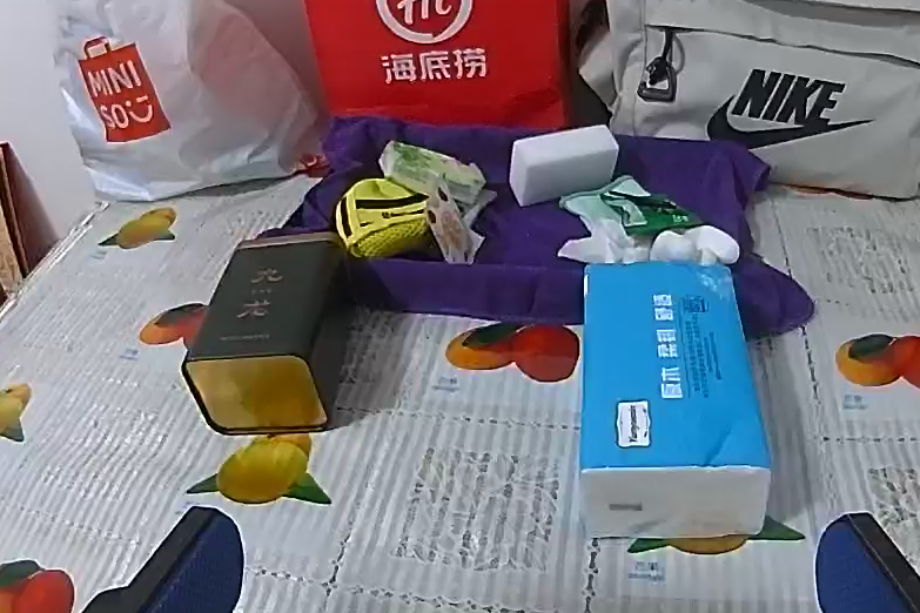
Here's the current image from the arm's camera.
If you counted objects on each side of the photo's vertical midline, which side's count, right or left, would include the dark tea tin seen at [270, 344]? left
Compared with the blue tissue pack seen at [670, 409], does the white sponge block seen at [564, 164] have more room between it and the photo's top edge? no
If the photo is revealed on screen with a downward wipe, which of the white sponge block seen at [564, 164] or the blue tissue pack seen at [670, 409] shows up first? the white sponge block
